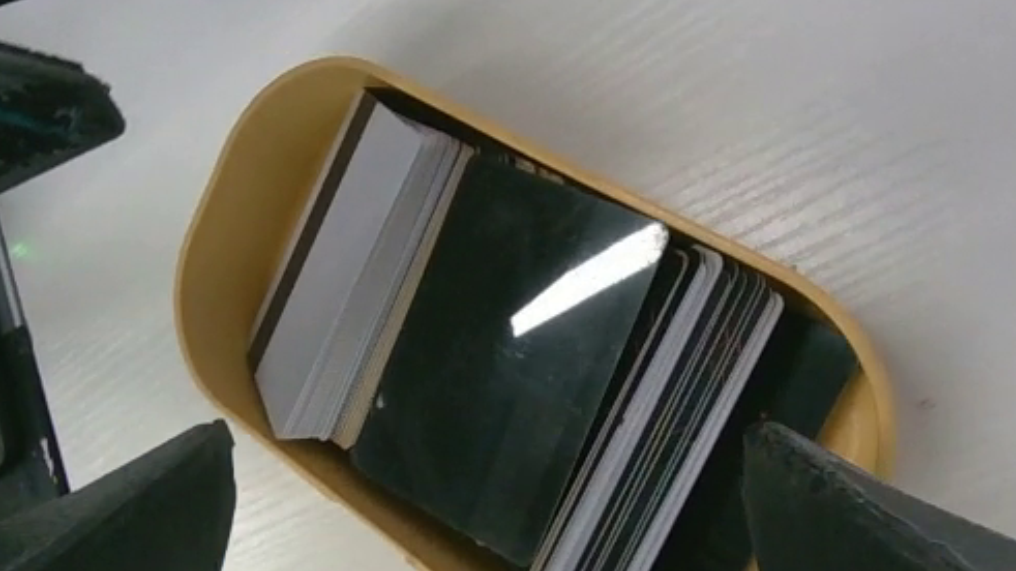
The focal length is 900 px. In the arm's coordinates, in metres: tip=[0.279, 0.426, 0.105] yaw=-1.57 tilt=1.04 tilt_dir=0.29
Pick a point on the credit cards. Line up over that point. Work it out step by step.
Credit cards: pixel (512, 356)
Going straight down, the gripper lands at: (601, 433)
Error right in the picture ≈ -0.020 m
Error up in the picture ≈ 0.017 m
Picture right, in the arm's axes = (cos(yaw), sin(yaw)) = (cos(-1.57), sin(-1.57)) = (0.001, -1.000)
Picture up, in the arm's axes = (-sin(yaw), cos(yaw)) = (1.000, 0.001)
Move = error right × picture right + error up × picture up = -0.020 × (0.001, -1.000) + 0.017 × (1.000, 0.001) = (0.017, 0.020) m
Target = tip + move = (0.279, 0.426) + (0.017, 0.020) = (0.296, 0.446) m
Distance to move = √(0.017² + 0.020²) = 0.026 m
Lined up before the move (within 0.02 m)? 0.026 ≥ 0.02, so no
